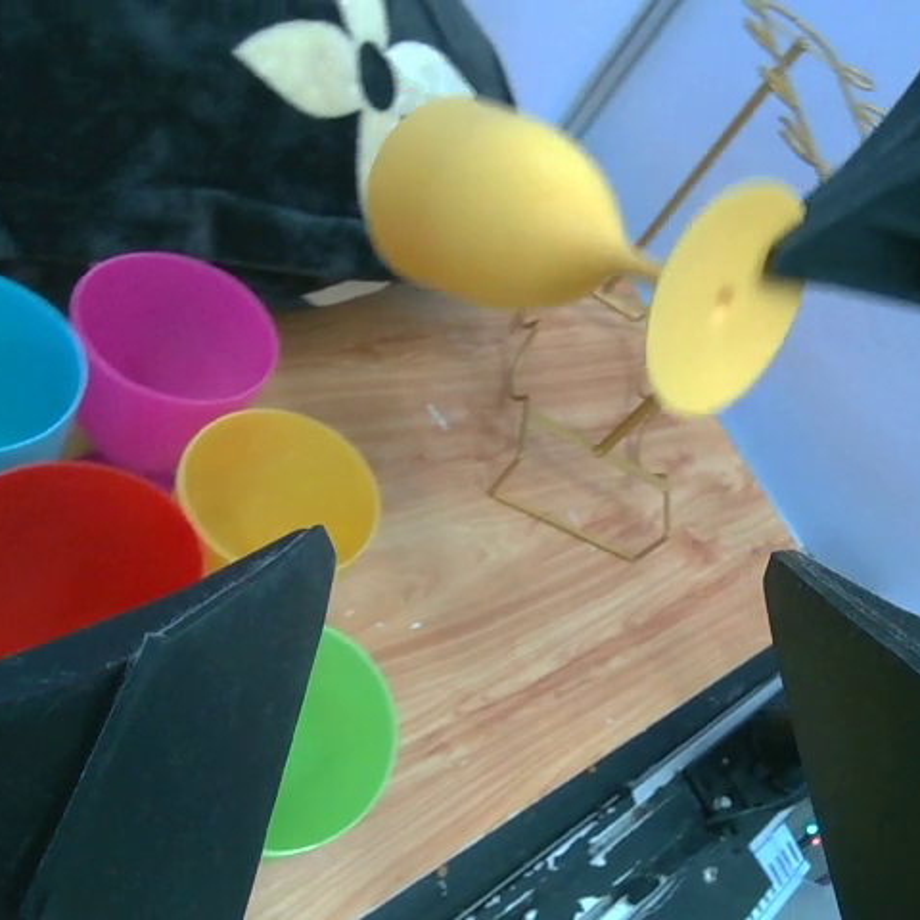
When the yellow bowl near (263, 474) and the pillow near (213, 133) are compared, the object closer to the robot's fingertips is the yellow bowl.
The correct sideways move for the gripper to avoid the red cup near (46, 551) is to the right.
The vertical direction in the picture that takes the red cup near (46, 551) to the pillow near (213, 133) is up.
